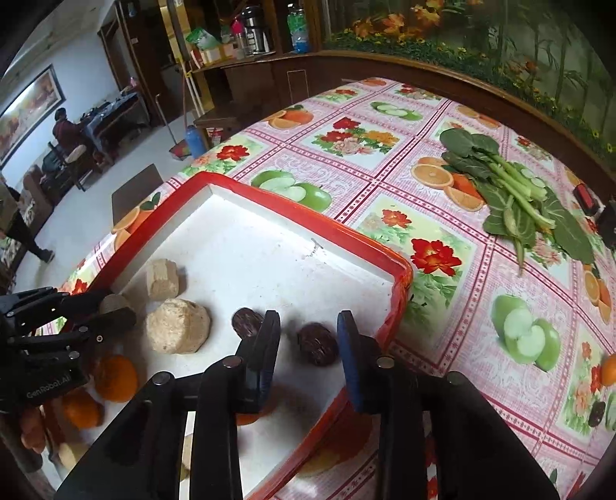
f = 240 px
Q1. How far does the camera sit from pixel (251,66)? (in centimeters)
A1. 97.0 cm or so.

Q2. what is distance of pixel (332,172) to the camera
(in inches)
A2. Estimated at 8.6 in.

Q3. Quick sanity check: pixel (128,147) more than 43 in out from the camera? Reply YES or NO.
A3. YES

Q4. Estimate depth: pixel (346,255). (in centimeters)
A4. Somewhere near 15.6 cm.

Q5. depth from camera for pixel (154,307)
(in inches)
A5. Its depth is about 6.1 in.

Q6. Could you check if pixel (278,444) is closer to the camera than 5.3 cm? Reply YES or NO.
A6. NO

